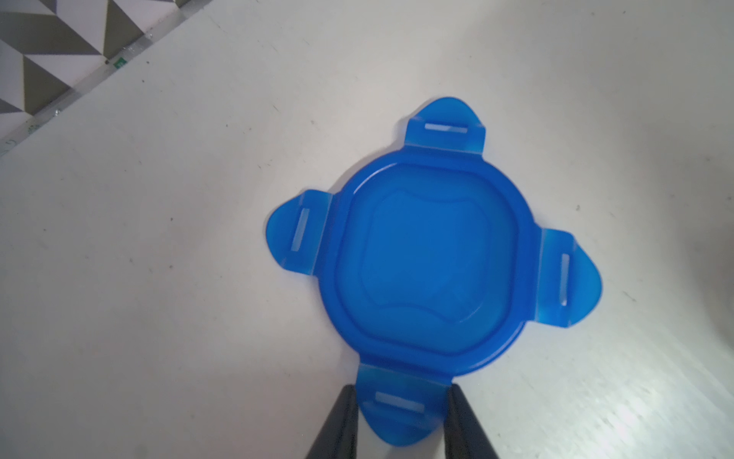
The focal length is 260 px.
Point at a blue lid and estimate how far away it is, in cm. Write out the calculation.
Position in the image: (426, 251)
Opposite edges: (355, 174), (492, 359)
Size in pixels = sqrt((492 - 355)^2 + (359 - 174)^2) = 230 px
Actual size ≈ 8.6 cm
Distance from the camera = focal length * actual size / size in pixels = 260 * 8.6 / 230 = 9.7 cm
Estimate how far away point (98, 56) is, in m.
0.148
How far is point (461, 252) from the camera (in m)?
0.101
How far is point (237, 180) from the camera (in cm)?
12.2
